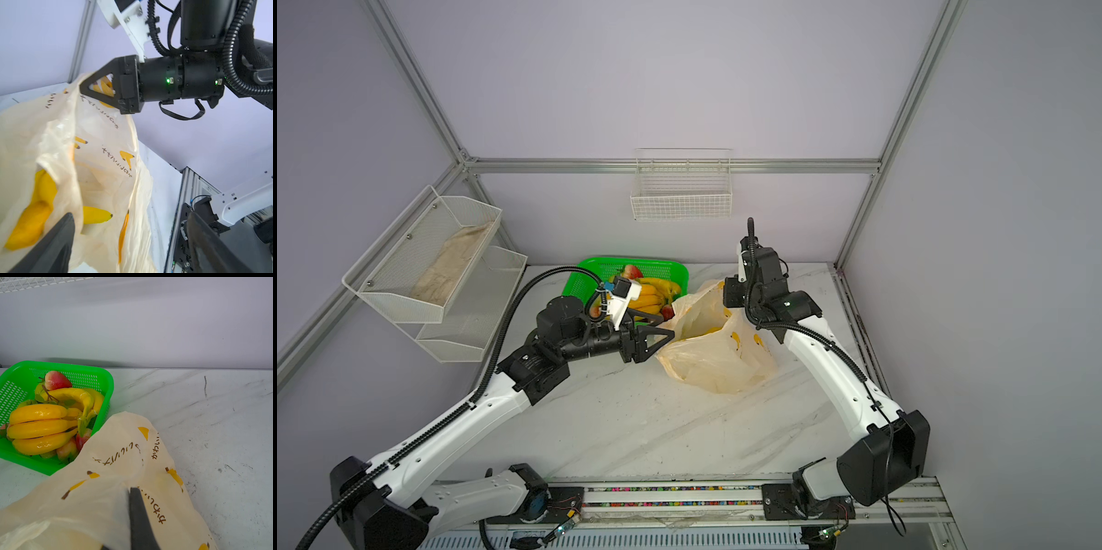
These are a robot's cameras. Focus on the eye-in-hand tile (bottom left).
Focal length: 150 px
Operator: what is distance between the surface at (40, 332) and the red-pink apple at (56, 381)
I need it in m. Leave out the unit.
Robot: 0.187
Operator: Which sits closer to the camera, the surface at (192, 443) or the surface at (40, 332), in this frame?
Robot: surface at (192, 443)
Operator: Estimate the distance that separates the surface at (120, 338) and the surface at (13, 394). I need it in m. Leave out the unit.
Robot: 0.384
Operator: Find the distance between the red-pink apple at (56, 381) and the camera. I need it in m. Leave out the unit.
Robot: 0.415
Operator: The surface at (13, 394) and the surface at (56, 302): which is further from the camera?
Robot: surface at (13, 394)
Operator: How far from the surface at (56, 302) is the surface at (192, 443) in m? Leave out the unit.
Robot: 0.486
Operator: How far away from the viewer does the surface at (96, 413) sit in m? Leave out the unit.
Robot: 0.381
